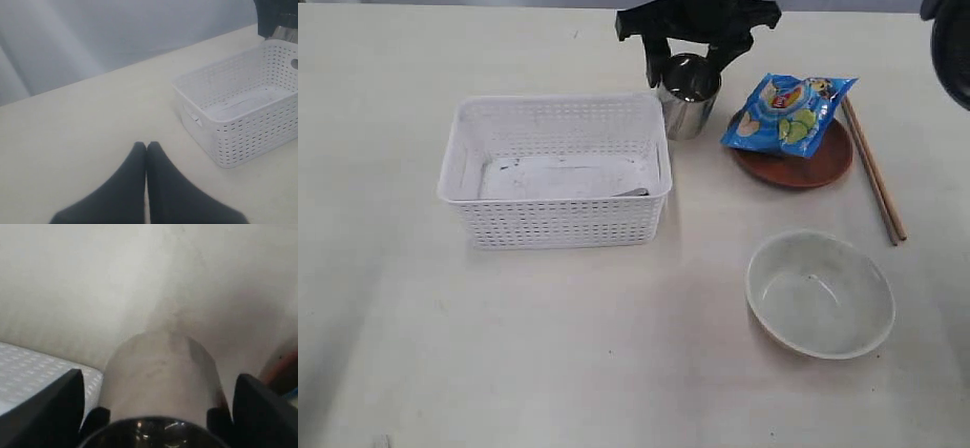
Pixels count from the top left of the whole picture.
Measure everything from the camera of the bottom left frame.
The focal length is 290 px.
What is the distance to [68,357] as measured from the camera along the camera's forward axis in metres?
0.22

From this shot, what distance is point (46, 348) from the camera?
223mm

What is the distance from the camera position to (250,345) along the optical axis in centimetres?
20.5

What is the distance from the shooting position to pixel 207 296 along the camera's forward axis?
202 millimetres

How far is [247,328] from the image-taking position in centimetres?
20.3

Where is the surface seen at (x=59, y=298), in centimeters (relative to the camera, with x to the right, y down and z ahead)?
(-6.5, -2.8, 21.4)

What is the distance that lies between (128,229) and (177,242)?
3.5cm

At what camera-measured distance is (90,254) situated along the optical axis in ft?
0.67

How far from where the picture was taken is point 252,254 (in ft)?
0.63

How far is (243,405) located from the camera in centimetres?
10.8

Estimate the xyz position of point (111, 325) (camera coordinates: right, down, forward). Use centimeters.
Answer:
(-2.8, -0.8, 21.4)

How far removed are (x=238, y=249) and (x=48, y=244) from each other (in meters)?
0.13

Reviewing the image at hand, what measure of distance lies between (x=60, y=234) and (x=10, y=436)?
167 millimetres

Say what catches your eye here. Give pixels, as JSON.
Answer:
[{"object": "basket", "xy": [10, 367]}, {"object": "steel cup", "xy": [161, 378]}]

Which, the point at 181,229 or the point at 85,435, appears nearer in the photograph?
the point at 85,435

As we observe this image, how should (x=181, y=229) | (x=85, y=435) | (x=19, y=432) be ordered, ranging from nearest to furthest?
1. (x=19, y=432)
2. (x=85, y=435)
3. (x=181, y=229)

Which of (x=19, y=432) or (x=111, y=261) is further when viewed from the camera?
(x=111, y=261)
